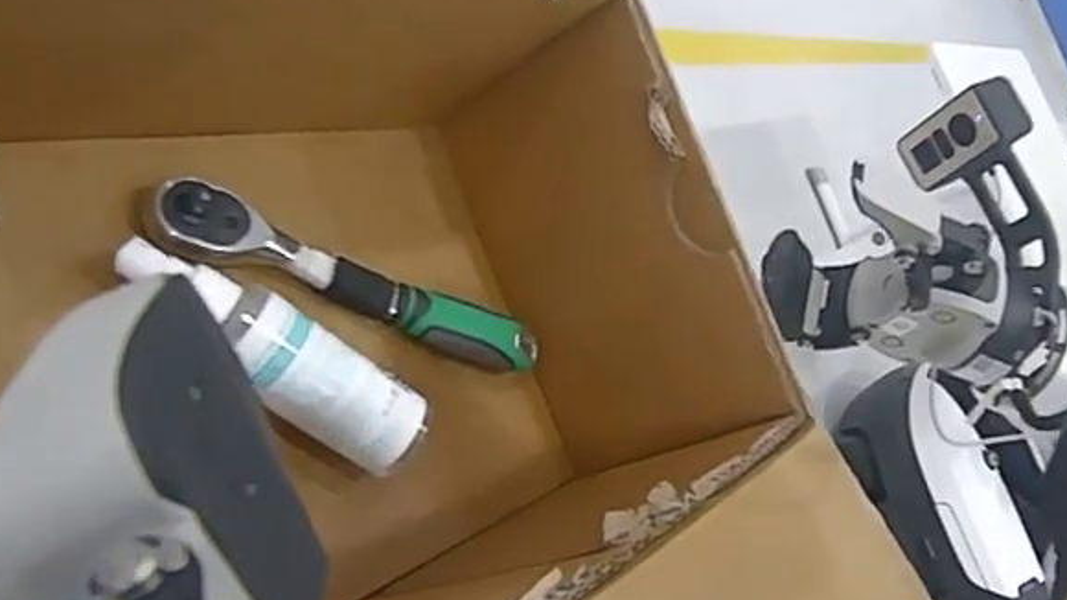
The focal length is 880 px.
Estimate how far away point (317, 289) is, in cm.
40.4
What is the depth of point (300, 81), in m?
0.38
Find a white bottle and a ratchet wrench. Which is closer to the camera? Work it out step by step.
White bottle: pixel (319, 380), depth ≈ 35.4 cm
Ratchet wrench: pixel (337, 273), depth ≈ 40.5 cm
Comparison: 35.4 < 40.5
Closer: white bottle
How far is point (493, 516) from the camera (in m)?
0.45
